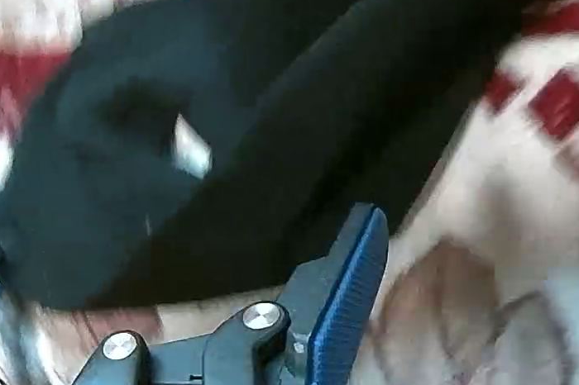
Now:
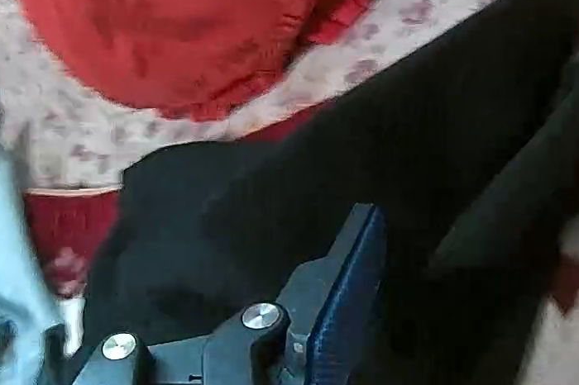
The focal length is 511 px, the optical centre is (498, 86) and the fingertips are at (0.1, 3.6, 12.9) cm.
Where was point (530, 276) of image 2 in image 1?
[456, 72]
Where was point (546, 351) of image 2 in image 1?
[469, 149]
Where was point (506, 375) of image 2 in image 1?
[426, 160]
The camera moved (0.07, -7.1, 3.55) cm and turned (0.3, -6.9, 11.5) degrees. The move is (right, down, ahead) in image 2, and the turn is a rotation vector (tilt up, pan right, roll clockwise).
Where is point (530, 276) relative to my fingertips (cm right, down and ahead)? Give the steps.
In image 1: (456, 72)
Lens distortion: small
Without the rotation = (456, 72) rotated by (-0.3, 6.9, -11.5) degrees = (516, 77)
Shift in y = 77 - 276 = -199 px
Pixels from centre = 77 - 86 = -9 px
Depth = (focal length * move down - pixels from centre * move ahead) / shift = (511 * (-7.1) - (-9) * 3.55) / (-199) = (-3628.1 - (-31.95)) / (-199) = -3596.15 / (-199) = 18.1 cm
Right of the camera ~ 1.2 cm
Down from the camera ~ 7.1 cm
Offset = (right, down, depth) - fingertips = (1.2, 7.1, 18.1) - (0.1, 3.6, 12.9) = (1.1, 3.5, 5.2) cm
Would the fingertips close on that exact spot? no
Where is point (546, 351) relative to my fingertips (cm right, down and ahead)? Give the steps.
In image 1: (469, 149)
Lens distortion: too large to triangulate
Depth by eye ~ 16.6 cm
Right of the camera ~ 1.7 cm
Down from the camera ~ 9.6 cm
Offset = (right, down, depth) - fingertips = (1.7, 9.6, 16.6) - (0.1, 3.6, 12.9) = (1.6, 6.0, 3.7) cm
Would the fingertips close on that exact spot? no
